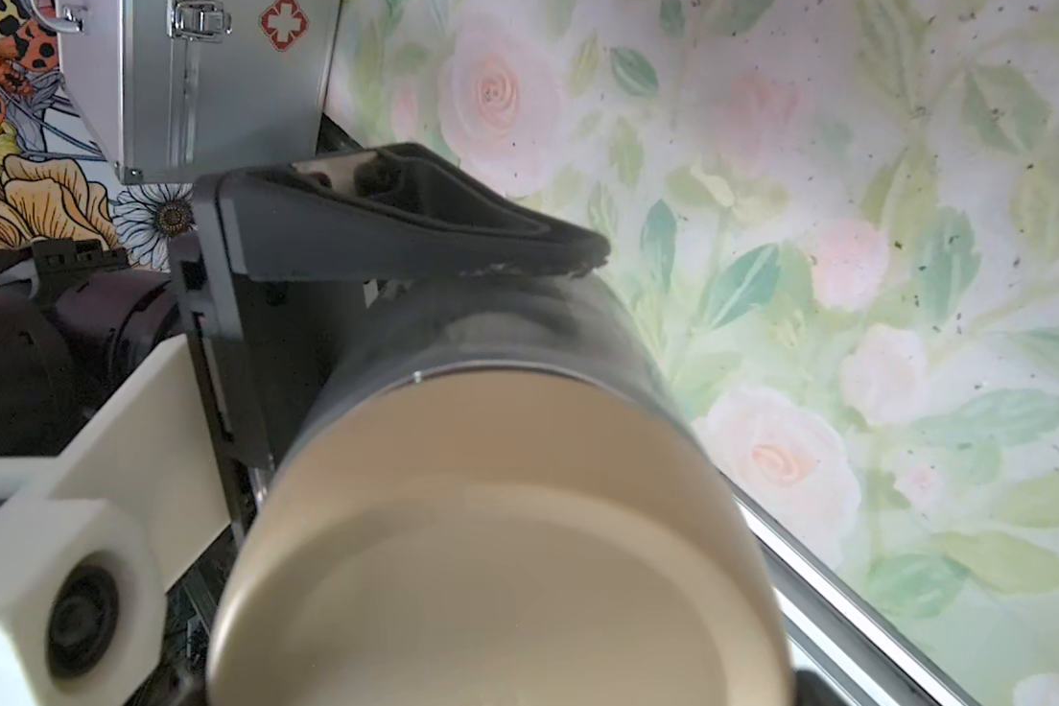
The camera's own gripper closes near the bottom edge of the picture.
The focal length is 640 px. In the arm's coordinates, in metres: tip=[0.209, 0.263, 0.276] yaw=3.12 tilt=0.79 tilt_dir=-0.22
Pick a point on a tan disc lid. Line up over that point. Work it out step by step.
Tan disc lid: at (500, 663)
Spot straight below the gripper: (503, 699)
Gap right in the image ≈ 0.005 m
Gap up in the image ≈ 0.013 m
Image right, in the arm's axes = (cos(yaw), sin(yaw)) = (cos(3.12), sin(3.12)) = (-1.000, 0.022)
Image up, in the arm's axes = (-sin(yaw), cos(yaw)) = (-0.022, -1.000)
Move = gap right × image right + gap up × image up = 0.005 × (-1.000, 0.022) + 0.013 × (-0.022, -1.000) = (-0.005, -0.013) m
Goal = tip + move = (0.209, 0.263) + (-0.005, -0.013) = (0.204, 0.250) m
Distance to move = √((-0.005)² + (-0.013)²) = 0.014 m
Lined up already (within 0.02 m)? 0.014 < 0.02, so yes
